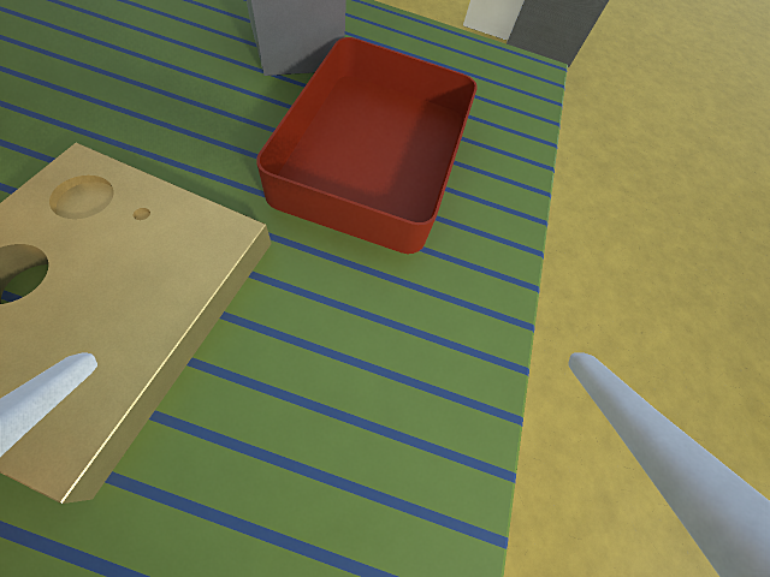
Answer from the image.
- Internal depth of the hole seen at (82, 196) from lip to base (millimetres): 5 mm
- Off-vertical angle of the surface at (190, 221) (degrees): 90 deg
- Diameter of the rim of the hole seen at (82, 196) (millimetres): 27 mm
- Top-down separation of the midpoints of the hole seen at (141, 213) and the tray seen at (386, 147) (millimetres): 140 mm
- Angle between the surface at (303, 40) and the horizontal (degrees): 90 deg
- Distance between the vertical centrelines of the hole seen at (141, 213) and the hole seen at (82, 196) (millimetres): 30 mm
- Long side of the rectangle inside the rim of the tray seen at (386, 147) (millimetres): 133 mm
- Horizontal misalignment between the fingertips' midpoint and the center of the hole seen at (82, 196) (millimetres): 161 mm
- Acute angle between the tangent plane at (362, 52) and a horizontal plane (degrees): 90 deg
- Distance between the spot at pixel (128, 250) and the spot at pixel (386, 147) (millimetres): 162 mm
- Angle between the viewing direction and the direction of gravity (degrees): 27 deg
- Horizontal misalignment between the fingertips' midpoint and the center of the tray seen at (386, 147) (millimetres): 168 mm
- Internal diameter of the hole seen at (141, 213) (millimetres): 8 mm
